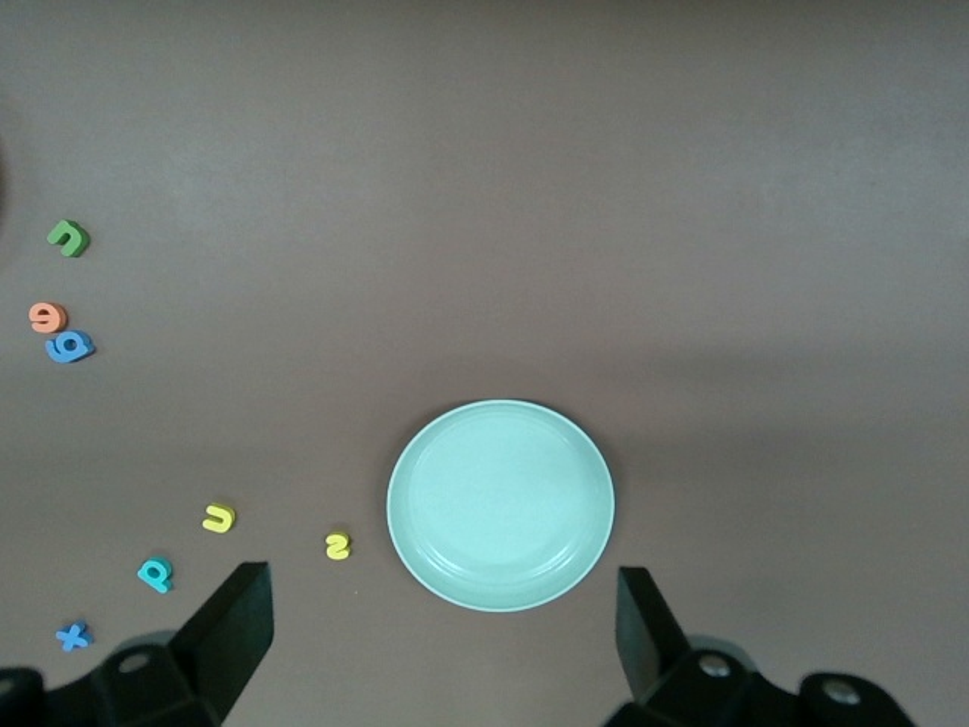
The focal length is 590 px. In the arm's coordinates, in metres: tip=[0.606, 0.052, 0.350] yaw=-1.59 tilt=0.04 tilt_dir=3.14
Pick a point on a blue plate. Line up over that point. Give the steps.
Blue plate: pixel (500, 496)
Going straight down, the gripper lands at: (471, 370)
Error right in the image ≈ 0.024 m
Error up in the image ≈ -0.115 m
Image right, in the arm's axes = (cos(yaw), sin(yaw)) = (cos(-1.59), sin(-1.59)) = (-0.019, -1.000)
Image up, in the arm's axes = (-sin(yaw), cos(yaw)) = (1.000, -0.019)
Move = error right · image right + error up · image up = 0.024 · (-0.019, -1.000) + (-0.115) · (1.000, -0.019) = (-0.115, -0.022) m
Target = tip + move = (0.606, 0.052) + (-0.115, -0.022) = (0.491, 0.030) m
Distance to move = √((-0.115)² + (-0.022)²) = 0.117 m
Lined up before moving (within 0.02 m)? 0.117 ≥ 0.02, so no
